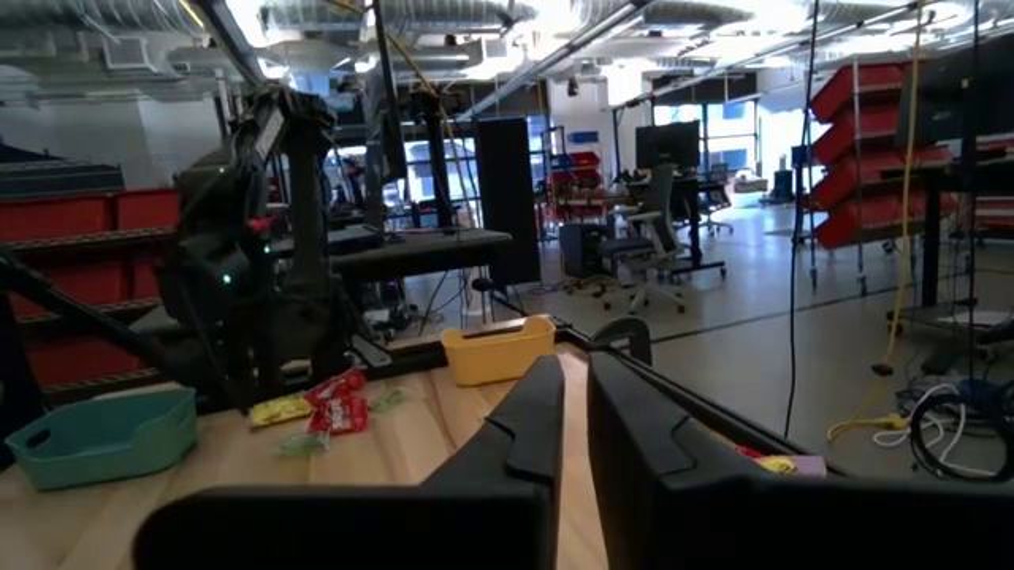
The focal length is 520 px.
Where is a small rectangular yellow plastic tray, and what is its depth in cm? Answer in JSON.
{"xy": [491, 357], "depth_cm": 67.7}
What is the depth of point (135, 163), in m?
4.101
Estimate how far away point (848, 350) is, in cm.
281.6
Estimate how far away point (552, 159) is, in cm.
514.2
